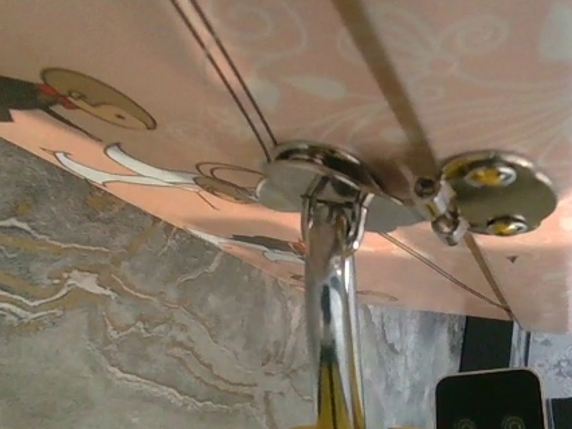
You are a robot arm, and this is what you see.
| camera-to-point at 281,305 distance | 16.8 centimetres |
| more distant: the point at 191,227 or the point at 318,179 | The point at 191,227 |
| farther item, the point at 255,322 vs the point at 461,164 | The point at 255,322 |
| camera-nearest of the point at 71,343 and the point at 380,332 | The point at 71,343 |
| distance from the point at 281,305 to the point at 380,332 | 10.0 centimetres |
